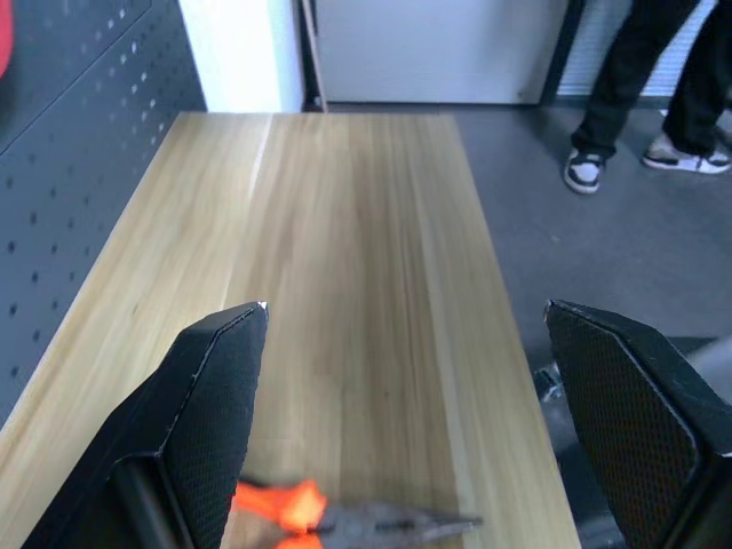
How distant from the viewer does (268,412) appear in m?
0.238

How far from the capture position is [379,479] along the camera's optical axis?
0.707 ft

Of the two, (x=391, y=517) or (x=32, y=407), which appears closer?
(x=391, y=517)

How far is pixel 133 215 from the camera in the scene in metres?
0.349

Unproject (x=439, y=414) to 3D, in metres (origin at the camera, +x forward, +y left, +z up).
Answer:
(0.238, -0.041, -0.073)

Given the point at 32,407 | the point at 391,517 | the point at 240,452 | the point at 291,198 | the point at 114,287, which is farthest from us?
the point at 291,198

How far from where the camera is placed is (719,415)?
0.060 meters

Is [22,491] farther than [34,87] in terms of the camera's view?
No

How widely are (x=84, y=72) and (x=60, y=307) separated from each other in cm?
17.0

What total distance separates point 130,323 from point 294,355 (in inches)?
4.19

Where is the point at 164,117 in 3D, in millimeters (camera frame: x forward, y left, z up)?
(428, 191, 155)

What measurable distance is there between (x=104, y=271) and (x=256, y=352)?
10.34 inches

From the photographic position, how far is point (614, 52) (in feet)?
3.740

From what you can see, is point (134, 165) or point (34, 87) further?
point (134, 165)

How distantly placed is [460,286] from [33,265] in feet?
0.857

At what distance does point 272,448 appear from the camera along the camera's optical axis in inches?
8.85

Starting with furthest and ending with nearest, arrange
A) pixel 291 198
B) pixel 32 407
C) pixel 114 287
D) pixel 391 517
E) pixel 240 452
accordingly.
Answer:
pixel 291 198, pixel 114 287, pixel 32 407, pixel 391 517, pixel 240 452

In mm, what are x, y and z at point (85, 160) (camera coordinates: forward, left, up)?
(311, 194, 82)

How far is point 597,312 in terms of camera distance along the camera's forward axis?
89 millimetres

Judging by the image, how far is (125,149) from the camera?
1.185ft

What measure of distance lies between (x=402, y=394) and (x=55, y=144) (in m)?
0.266

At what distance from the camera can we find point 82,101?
313 millimetres

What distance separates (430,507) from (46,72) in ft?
1.106
